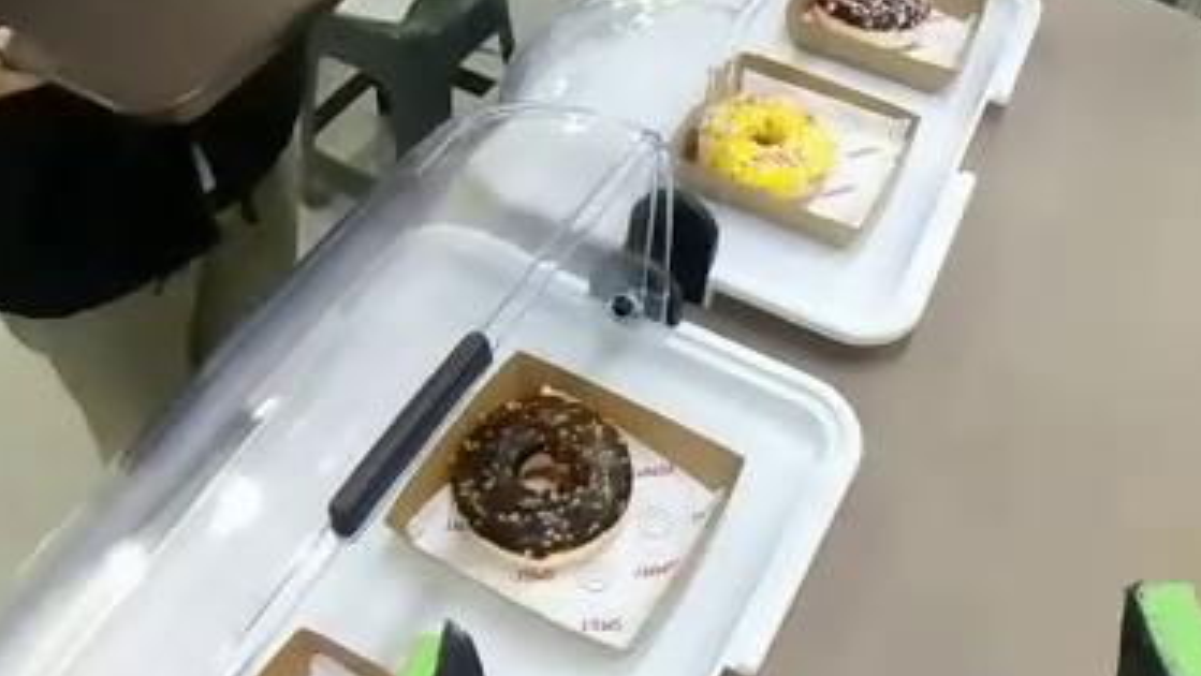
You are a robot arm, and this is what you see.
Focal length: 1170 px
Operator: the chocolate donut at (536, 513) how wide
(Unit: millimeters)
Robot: About 88 mm.
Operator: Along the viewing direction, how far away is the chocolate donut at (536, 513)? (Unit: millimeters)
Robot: Maybe 571 mm.
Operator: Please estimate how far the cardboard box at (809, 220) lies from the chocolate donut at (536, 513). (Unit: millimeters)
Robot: 273 mm or so.
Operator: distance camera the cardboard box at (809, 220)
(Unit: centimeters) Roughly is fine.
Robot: 74 cm.
